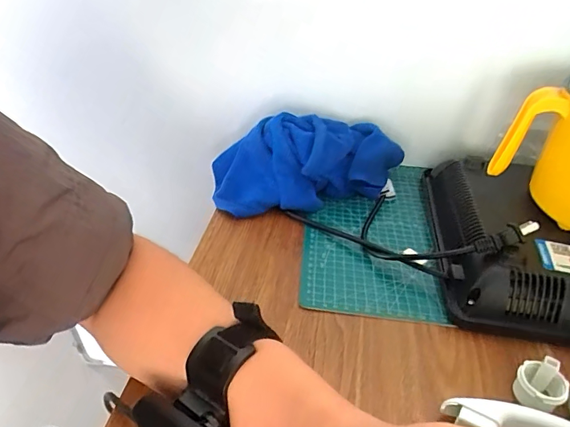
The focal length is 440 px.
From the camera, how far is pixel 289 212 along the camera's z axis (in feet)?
1.69

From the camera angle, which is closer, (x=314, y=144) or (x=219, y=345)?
(x=219, y=345)

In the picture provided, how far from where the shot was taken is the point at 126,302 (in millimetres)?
316

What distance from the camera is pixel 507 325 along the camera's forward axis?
1.281 ft

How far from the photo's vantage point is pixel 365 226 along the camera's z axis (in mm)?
519

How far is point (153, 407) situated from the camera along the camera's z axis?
27.1 centimetres

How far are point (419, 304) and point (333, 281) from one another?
0.278ft

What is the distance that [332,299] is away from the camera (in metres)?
0.41

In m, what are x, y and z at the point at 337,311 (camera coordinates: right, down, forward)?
(0.049, 0.090, 0.402)

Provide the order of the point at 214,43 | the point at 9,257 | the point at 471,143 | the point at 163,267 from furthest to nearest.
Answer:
the point at 471,143 > the point at 214,43 > the point at 163,267 > the point at 9,257

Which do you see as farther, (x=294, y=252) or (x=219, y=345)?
(x=294, y=252)

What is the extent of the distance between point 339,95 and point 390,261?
0.21 metres

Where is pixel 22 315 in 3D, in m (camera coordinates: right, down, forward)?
(-0.163, 0.063, 0.270)

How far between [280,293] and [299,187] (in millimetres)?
144

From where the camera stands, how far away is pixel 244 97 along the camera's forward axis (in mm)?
592

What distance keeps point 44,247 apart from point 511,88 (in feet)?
1.49

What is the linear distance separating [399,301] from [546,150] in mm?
213

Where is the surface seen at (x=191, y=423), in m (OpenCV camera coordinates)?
(-0.053, 0.120, 0.249)

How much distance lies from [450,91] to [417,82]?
4.1cm

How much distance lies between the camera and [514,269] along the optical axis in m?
0.39

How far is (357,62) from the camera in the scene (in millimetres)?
436

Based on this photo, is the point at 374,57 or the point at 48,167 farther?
the point at 374,57

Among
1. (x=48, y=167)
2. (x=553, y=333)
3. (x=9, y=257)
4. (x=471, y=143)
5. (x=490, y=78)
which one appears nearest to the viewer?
(x=9, y=257)
